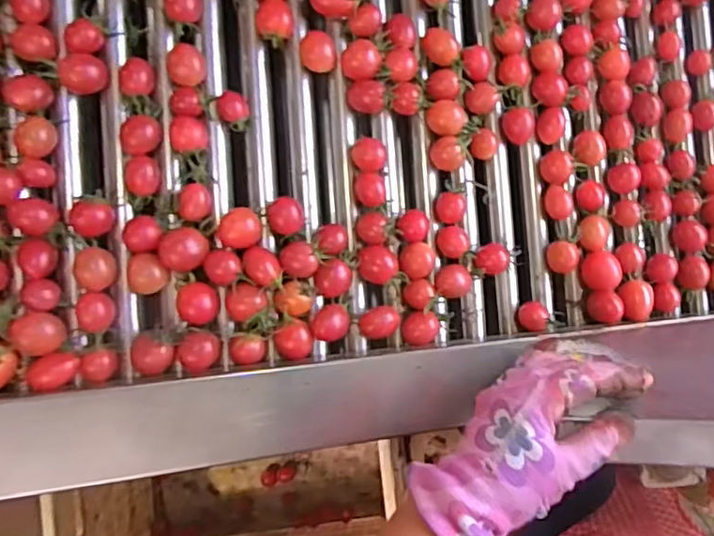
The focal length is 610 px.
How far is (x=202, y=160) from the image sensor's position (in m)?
0.462

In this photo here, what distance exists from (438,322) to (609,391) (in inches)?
6.09

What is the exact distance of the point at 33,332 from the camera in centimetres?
44.2

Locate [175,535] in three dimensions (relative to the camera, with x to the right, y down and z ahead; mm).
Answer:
(-316, 486, 1237)

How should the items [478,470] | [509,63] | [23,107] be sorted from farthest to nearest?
[509,63], [23,107], [478,470]

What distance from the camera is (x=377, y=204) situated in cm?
46.9

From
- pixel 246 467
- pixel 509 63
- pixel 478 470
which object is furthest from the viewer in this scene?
pixel 246 467

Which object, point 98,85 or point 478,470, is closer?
point 478,470

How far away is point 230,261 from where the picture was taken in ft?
1.471

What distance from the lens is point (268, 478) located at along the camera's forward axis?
1204 millimetres

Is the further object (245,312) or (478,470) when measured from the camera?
(245,312)

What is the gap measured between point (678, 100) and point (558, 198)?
15.5 centimetres

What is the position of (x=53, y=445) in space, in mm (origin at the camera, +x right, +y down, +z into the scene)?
(-190, 112, 446)

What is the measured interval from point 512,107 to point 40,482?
0.426 m

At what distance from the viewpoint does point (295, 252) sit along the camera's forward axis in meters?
0.458

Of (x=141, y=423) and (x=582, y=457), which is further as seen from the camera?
(x=141, y=423)

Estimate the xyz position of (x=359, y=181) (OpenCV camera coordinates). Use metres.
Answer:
(0.005, -0.068, 0.475)

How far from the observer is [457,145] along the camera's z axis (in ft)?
1.534

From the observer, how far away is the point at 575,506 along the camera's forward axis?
0.535 m

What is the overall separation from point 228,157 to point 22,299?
0.159 meters

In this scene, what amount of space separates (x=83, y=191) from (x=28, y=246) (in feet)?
0.165

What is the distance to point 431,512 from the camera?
1.121ft

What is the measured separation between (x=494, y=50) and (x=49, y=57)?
322 millimetres
